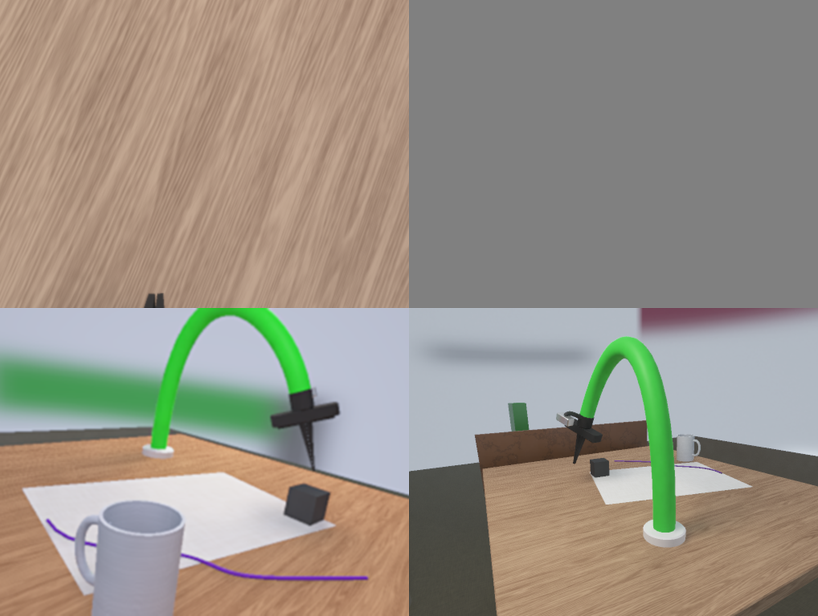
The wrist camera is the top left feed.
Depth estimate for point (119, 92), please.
219 mm.
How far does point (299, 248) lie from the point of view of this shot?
278 mm.
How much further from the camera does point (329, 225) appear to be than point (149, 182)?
57 mm.
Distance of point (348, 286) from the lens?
298 mm.
